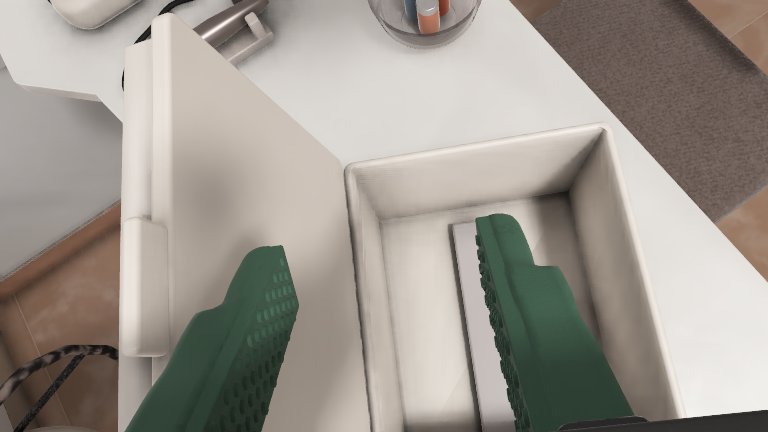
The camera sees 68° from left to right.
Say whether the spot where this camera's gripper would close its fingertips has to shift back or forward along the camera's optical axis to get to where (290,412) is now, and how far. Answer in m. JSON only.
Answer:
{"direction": "forward", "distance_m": 0.073}

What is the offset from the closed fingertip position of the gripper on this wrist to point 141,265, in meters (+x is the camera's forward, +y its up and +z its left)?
(0.009, -0.001, 0.069)

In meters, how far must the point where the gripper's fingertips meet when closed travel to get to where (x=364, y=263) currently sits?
0.197

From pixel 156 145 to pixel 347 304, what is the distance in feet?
0.507

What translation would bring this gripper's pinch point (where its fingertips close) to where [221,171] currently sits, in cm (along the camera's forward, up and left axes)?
(5.9, 2.9, 6.1)

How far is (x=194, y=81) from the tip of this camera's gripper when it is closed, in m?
0.107

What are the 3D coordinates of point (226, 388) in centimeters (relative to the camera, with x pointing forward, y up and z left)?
(10.2, -3.1, 2.8)

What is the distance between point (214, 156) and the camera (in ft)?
0.685

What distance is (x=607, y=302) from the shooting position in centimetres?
39.0

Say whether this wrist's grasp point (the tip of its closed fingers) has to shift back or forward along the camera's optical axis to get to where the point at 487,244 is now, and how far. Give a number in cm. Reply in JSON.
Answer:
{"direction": "back", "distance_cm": 2.1}

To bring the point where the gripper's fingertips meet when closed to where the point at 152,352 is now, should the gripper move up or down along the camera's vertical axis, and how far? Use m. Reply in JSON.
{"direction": "down", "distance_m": 0.026}

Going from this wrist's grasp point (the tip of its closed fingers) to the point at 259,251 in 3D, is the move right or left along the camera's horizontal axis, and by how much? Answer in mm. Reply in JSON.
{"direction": "left", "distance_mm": 32}

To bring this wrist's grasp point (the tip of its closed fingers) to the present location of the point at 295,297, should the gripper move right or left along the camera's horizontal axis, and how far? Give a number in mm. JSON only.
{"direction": "left", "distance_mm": 24}

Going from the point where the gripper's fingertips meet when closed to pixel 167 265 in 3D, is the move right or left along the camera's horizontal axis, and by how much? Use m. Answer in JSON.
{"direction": "left", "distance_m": 0.066}

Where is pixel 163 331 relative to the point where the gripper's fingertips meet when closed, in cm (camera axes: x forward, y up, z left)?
(1.2, -2.1, 6.4)

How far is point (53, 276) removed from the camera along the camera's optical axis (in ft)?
4.576

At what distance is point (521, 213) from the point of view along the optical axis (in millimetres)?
456

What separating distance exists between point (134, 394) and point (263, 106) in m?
0.138

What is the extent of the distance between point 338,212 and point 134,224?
0.557 ft

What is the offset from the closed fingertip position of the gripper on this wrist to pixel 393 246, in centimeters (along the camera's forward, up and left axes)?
(31.0, -1.2, -0.8)
